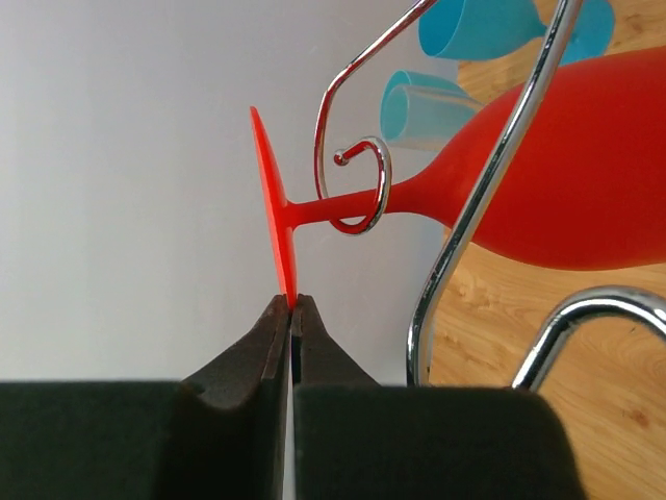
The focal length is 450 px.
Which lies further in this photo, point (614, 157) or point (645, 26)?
point (645, 26)

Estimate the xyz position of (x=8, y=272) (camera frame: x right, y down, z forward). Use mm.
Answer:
(-439, 30, 581)

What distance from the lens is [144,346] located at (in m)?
0.647

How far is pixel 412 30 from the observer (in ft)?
2.323

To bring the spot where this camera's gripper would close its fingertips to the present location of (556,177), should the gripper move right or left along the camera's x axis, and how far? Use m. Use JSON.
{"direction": "right", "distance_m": 0.090}

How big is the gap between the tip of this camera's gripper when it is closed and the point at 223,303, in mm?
552

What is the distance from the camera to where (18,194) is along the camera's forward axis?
572 mm

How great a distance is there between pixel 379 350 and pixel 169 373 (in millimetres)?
342

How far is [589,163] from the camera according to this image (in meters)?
0.155

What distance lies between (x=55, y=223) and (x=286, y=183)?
1.073ft

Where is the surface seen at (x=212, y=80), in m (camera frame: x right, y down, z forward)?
(-0.172, -0.241, 0.628)

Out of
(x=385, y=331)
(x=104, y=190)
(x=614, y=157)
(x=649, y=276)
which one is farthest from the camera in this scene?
(x=385, y=331)

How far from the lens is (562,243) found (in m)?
0.166

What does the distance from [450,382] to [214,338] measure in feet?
1.181

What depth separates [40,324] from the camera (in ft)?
1.972

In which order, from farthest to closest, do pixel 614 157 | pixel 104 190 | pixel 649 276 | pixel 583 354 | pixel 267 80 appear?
pixel 267 80, pixel 104 190, pixel 583 354, pixel 649 276, pixel 614 157

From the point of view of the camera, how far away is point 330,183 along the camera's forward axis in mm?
701

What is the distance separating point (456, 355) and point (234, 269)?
0.351 m

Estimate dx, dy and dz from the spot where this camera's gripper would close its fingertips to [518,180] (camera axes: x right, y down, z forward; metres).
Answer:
(0.078, -0.043, 0.010)

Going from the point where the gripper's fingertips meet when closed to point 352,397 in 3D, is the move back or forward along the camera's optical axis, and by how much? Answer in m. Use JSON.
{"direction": "back", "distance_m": 0.115}

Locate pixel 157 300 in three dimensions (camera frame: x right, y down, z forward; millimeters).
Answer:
(-258, 74, 645)

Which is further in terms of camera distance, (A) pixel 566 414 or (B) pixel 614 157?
(A) pixel 566 414

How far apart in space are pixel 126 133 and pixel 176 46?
0.140 m

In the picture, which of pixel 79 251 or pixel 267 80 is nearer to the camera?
pixel 79 251

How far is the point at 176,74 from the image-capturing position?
0.612m

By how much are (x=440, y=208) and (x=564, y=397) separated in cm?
40.7

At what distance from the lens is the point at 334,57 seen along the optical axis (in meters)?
0.678
